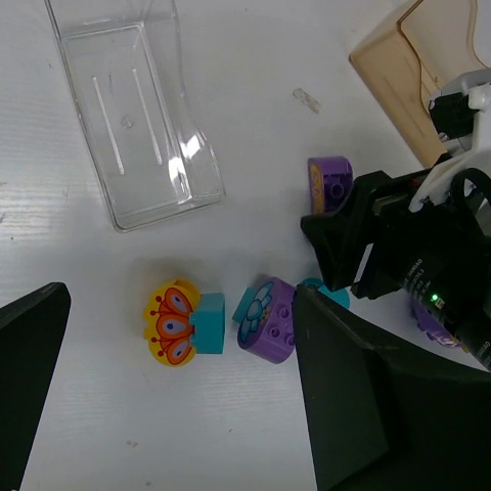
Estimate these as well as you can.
To grasp the small teal block located at 207,319, the gripper must open about 0.02 m.
The distance separating the small teal block located at 207,319 and the purple round brick located at 264,312 is roughly 0.05 m.
From the viewpoint of this photo, the small teal block located at 207,319 is 0.28 m away.
The picture puts the purple round brick located at 264,312 at a depth of 0.31 m.
